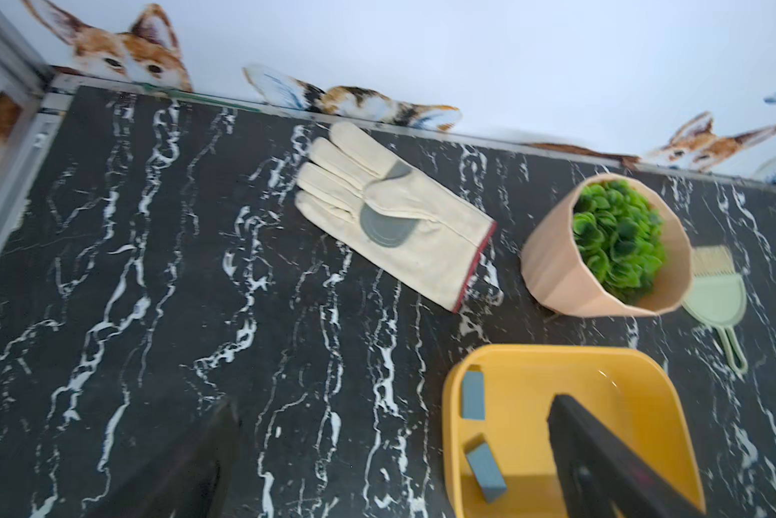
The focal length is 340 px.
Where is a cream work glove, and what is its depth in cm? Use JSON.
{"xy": [369, 199], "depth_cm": 40.7}
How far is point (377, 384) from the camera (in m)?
0.352
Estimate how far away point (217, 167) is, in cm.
40.4
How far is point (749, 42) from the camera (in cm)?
37.1
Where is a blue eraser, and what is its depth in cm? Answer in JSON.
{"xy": [480, 458], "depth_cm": 33.4}
